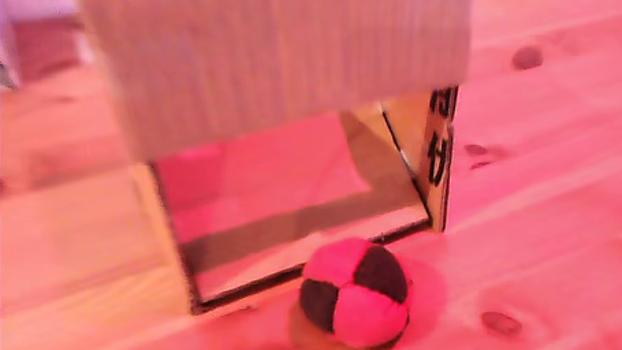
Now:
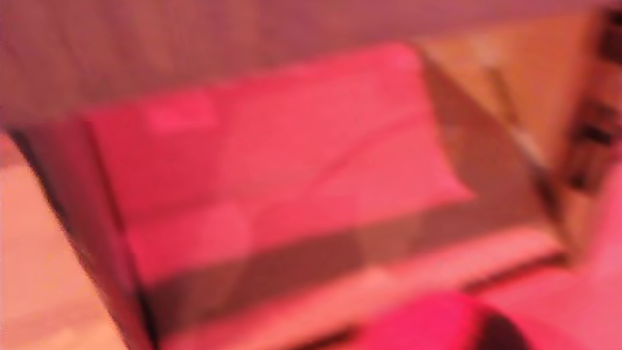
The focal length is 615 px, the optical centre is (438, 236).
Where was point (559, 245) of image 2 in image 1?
[424, 215]
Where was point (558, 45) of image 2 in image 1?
[417, 101]
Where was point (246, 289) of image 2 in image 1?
[240, 247]
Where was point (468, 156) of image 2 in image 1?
[373, 165]
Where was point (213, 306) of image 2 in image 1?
[221, 257]
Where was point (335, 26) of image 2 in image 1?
[292, 111]
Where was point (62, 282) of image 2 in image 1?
[124, 248]
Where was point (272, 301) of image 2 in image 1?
[256, 253]
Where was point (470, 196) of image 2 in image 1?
[374, 189]
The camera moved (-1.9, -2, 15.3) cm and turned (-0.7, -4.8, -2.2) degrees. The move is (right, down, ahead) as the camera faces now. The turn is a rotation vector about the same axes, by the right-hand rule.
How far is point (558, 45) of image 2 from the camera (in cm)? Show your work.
In image 1: (417, 101)
Lens distortion: small
Corrected for the turn = (417, 101) rotated by (0.7, 4.8, 2.2) degrees = (474, 93)
Parallax in x = 474 - 558 = -84 px
Pixels from centre = 474 - 438 = 36 px
Depth = (focal length * move right - pixels from centre * move ahead) / parallax = (615 * (-1.9) - 36 * 15.3) / (-84) = (-1168.5 - 550.8) / (-84) = -1719.3 / (-84) = 20.5 cm
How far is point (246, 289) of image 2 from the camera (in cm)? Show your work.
In image 1: (240, 247)
Lens distortion: small
Corrected for the turn = (240, 247) rotated by (0.7, 4.8, 2.2) degrees = (295, 233)
Parallax in y = 233 - 289 = -56 px
Pixels from centre = 233 - 236 = -3 px
Depth = (focal length * move down - pixels from centre * move ahead) / parallax = (615 * (-2) - (-3) * 15.3) / (-56) = (-1230 - (-45.9)) / (-56) = -1184.1 / (-56) = 21.1 cm
